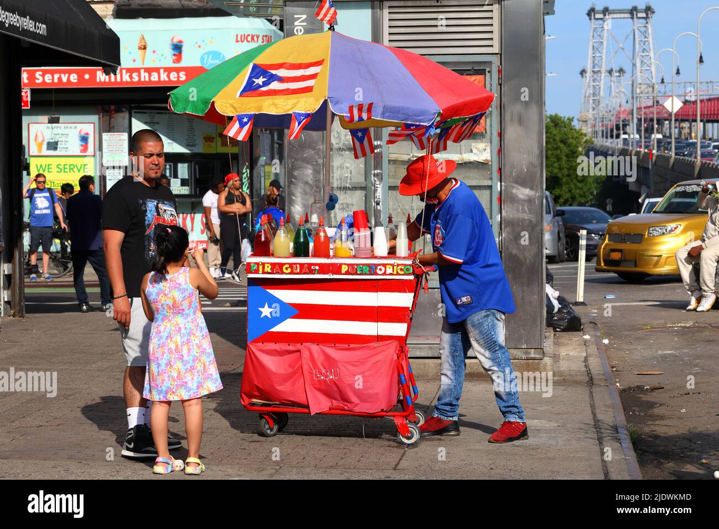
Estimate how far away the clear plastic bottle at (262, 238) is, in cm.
732.4
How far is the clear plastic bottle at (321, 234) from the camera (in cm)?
712.5
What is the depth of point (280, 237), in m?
7.121
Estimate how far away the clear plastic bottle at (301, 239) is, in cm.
712.1
